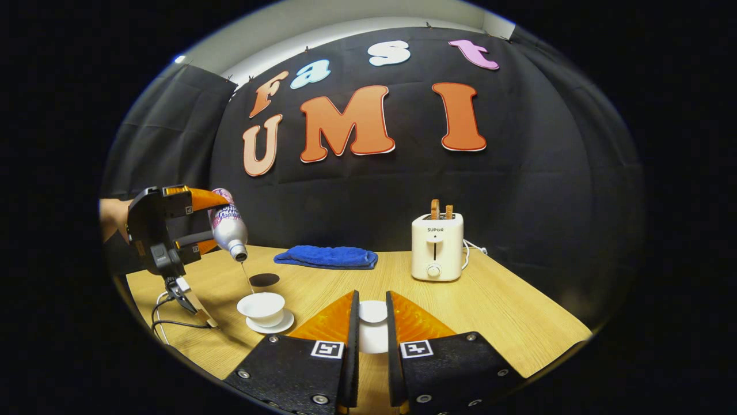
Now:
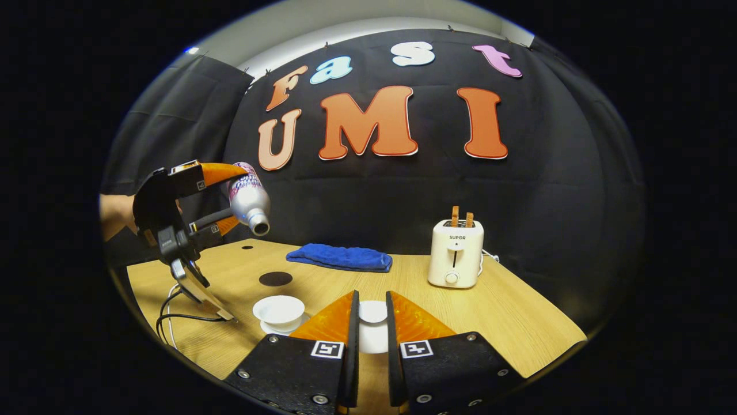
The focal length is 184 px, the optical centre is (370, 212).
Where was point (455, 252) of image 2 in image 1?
[434, 245]
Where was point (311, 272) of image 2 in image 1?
[298, 272]
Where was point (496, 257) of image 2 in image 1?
[484, 249]
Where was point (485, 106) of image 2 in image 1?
[460, 100]
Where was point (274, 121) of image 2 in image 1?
[257, 127]
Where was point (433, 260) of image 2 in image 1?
[414, 254]
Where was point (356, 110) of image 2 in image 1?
[334, 112]
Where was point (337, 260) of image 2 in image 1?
[323, 260]
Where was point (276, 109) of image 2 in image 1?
[258, 115]
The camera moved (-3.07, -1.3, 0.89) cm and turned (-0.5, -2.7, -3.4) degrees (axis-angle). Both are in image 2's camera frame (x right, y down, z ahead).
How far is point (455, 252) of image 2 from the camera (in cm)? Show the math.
Match in image 1: (434, 245)
Lens distortion: too large to triangulate
Depth: about 34.8 cm
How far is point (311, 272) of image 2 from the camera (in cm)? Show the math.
Match in image 1: (298, 272)
Lens distortion: too large to triangulate
Depth: about 50.6 cm
